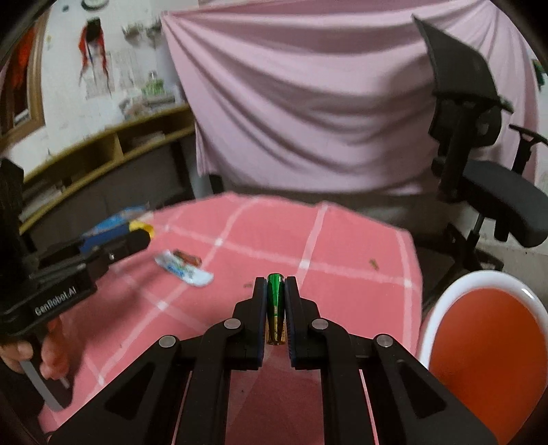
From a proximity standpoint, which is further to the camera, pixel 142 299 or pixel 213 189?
pixel 213 189

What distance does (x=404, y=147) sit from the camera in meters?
0.683

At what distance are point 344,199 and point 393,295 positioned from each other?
89.2cm

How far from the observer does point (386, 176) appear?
77.8 centimetres

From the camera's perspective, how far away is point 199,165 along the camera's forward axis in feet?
3.394

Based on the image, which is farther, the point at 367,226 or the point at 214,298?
the point at 367,226

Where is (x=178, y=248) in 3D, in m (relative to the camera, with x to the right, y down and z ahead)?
(-0.114, 0.025, 0.239)

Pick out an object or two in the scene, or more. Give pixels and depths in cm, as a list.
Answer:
- wrapper [185, 269]: 20.7 cm
- bin [441, 308]: 14.3 cm
- green battery [275, 308]: 10.3 cm

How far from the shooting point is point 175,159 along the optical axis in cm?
124.7

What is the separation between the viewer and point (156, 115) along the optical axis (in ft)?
2.367

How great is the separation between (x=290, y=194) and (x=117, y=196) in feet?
3.156

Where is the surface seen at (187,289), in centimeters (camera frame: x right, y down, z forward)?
(-8.1, 5.9, 18.6)

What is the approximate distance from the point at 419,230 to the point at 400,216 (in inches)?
5.56

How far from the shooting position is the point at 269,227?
0.818 feet

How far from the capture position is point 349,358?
5.5 cm

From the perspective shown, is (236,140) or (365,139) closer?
(365,139)

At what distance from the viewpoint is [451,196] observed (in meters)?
0.381

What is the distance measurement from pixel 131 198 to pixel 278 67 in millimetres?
1030
